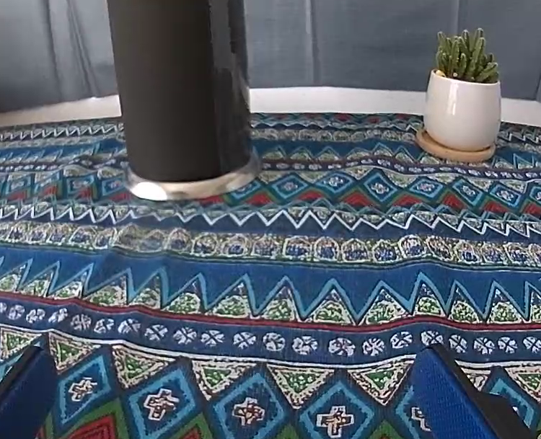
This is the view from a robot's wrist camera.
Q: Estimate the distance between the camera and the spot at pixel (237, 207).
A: 31.6 centimetres
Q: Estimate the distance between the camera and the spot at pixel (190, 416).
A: 16.4 centimetres
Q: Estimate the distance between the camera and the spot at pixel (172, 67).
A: 29.1 centimetres
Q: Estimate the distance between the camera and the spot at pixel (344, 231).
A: 28.4 centimetres
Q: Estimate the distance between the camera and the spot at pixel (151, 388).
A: 17.6 centimetres
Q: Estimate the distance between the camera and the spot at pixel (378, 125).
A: 47.4 centimetres
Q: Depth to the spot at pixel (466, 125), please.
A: 37.7 centimetres
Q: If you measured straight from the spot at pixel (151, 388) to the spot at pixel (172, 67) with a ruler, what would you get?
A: 21.4 centimetres
